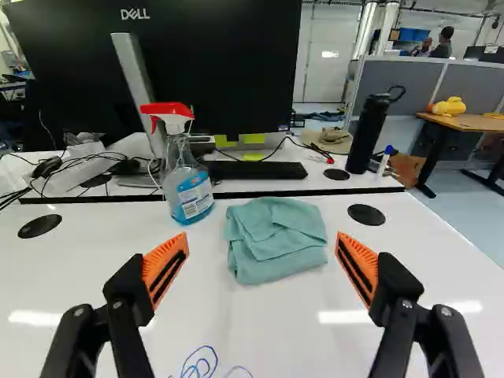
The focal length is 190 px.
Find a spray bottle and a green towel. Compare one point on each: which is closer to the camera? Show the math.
Spray bottle: pixel (188, 185), depth ≈ 42.1 cm
Green towel: pixel (278, 250), depth ≈ 38.0 cm
Comparison: 38.0 < 42.1
Closer to the camera: green towel
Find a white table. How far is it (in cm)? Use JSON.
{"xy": [276, 327], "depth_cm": 27.7}
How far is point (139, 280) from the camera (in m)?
0.112
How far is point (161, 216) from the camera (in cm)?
49.3
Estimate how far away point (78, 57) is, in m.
0.414
